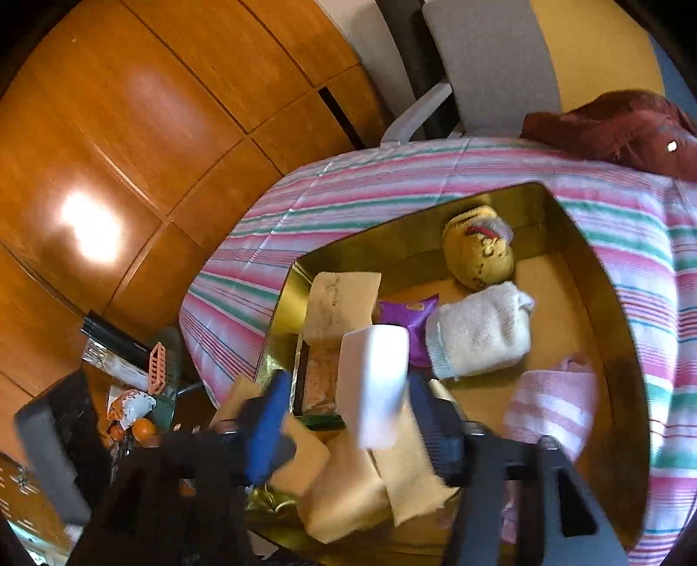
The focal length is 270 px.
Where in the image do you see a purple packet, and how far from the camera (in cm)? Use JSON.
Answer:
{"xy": [407, 316], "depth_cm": 20.0}

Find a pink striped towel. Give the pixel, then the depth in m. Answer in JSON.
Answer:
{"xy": [553, 405], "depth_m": 0.102}

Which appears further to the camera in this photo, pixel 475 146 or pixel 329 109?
pixel 329 109

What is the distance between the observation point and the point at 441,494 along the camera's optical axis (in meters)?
0.11

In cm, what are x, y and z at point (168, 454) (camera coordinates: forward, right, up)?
(6.3, -5.8, -4.9)

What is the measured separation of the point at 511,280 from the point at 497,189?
8.1 centimetres

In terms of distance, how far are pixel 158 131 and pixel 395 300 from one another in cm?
83.9

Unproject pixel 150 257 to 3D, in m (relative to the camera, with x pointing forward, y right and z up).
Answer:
(0.629, -0.580, 0.140)

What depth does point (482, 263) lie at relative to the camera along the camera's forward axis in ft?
0.59

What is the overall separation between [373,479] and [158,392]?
508 mm

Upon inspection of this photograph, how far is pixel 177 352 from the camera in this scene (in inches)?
18.86

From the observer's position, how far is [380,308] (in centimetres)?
22.0

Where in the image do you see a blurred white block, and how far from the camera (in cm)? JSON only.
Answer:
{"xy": [375, 383], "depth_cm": 11.2}

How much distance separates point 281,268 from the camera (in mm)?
408

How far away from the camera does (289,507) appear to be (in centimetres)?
18.9

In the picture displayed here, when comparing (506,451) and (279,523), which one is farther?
(279,523)

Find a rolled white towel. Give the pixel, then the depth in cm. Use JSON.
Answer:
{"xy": [479, 335], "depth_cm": 15.1}

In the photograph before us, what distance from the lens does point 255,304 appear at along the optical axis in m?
0.39

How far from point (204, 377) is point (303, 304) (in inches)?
8.51

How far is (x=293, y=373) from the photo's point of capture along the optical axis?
0.786ft

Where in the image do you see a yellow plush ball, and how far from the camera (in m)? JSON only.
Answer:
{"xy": [479, 253], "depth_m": 0.178}

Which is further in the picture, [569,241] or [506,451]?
[569,241]
